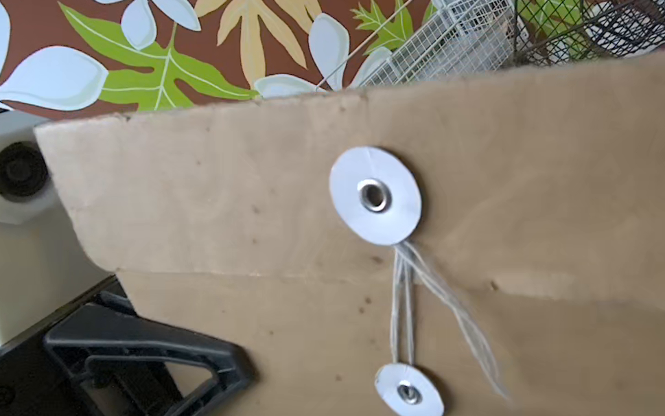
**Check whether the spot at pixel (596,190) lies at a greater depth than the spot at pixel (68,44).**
No.

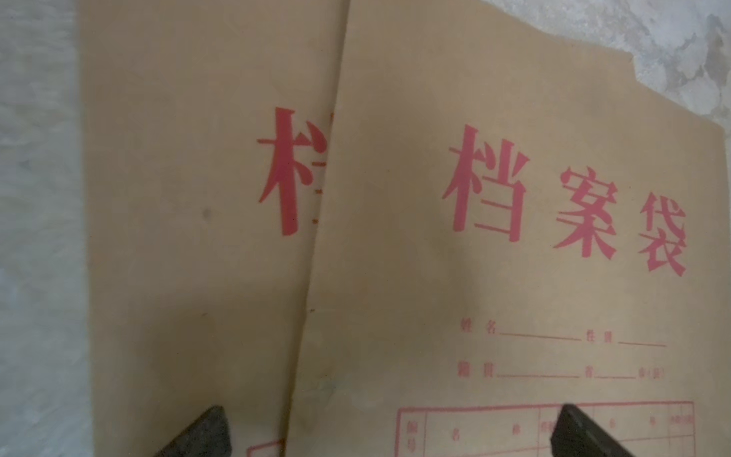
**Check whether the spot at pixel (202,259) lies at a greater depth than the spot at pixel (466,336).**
No.

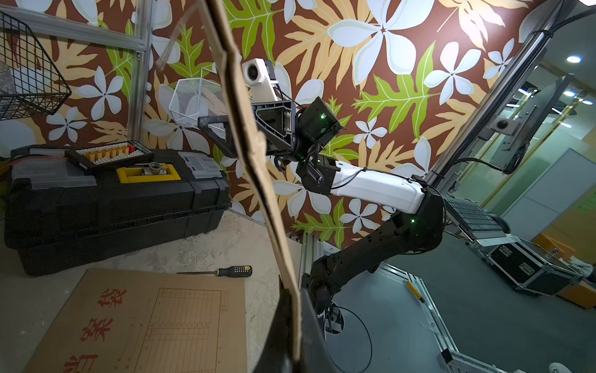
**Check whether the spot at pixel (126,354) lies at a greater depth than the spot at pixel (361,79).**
No.

